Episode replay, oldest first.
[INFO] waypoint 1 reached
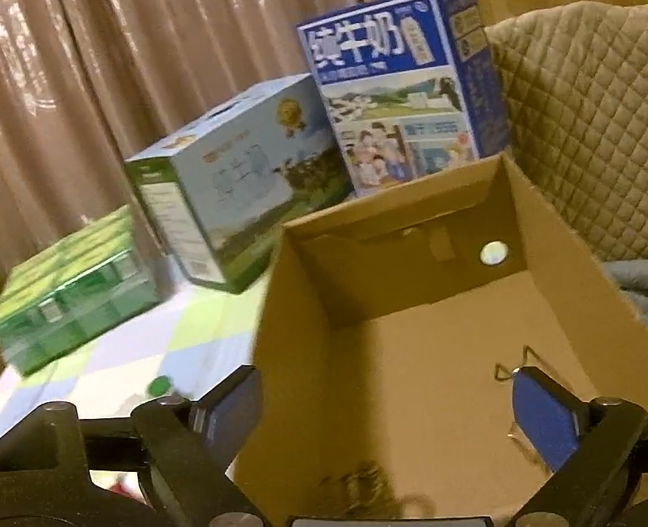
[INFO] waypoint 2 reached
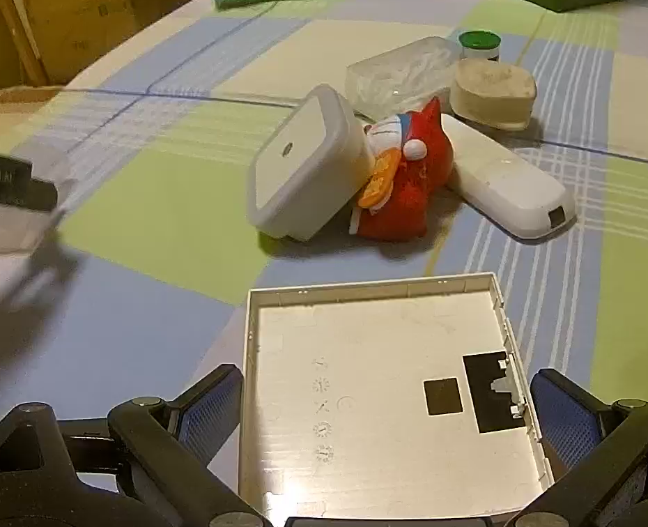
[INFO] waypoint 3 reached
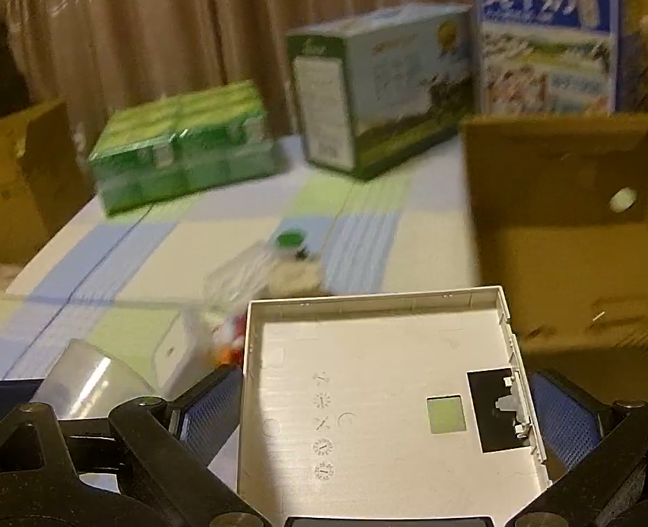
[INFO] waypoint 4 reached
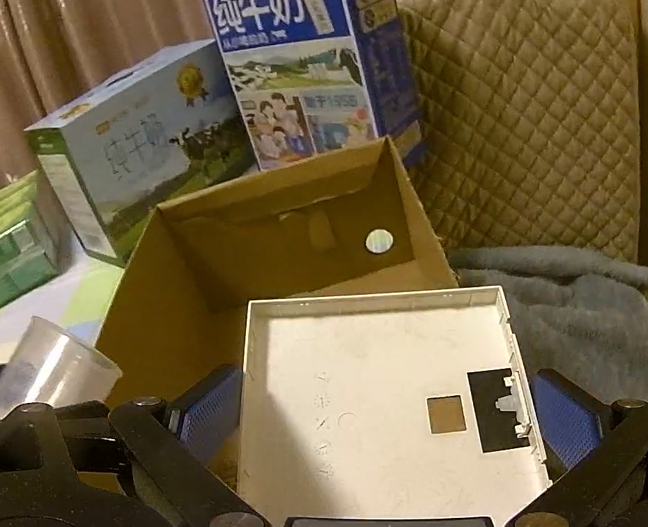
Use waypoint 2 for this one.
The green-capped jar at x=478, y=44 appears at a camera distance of 33.1 centimeters.
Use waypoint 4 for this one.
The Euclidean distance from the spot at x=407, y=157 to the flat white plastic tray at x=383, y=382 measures 52.7 centimeters.
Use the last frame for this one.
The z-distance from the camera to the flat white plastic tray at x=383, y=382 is 14.4 centimeters.
